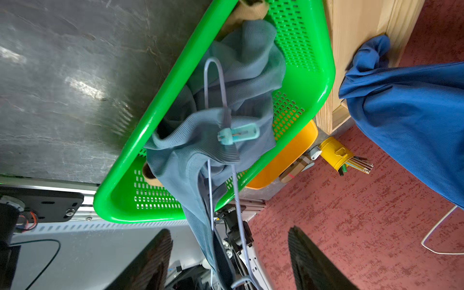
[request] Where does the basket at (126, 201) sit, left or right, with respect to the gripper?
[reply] For alignment with the basket at (126, 201), the direction of travel is left.
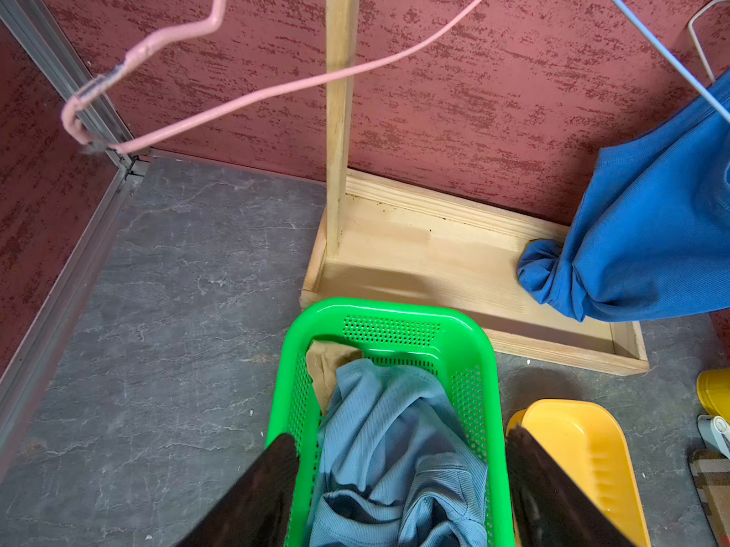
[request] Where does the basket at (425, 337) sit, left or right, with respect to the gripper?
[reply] For alignment with the basket at (425, 337), the direction of travel is right.
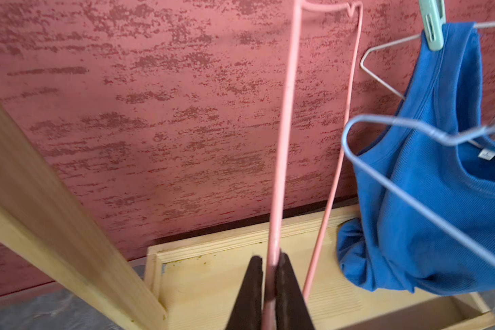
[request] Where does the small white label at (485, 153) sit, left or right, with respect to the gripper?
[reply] For alignment with the small white label at (485, 153), the direction of travel is right.
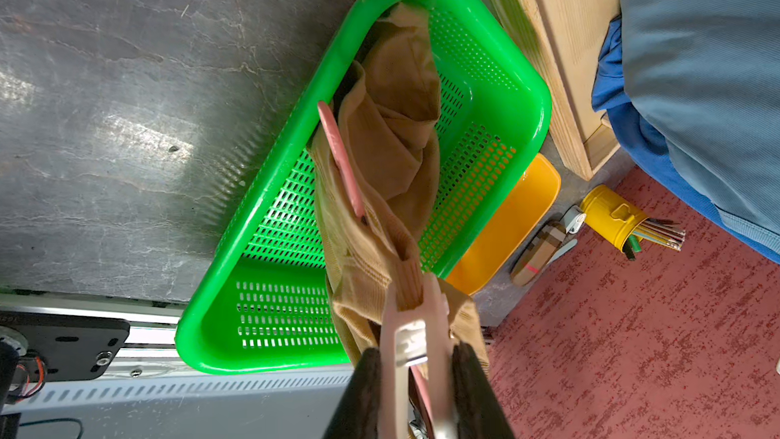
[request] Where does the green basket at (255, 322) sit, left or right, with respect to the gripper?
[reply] For alignment with the green basket at (255, 322), the direction of travel is left.
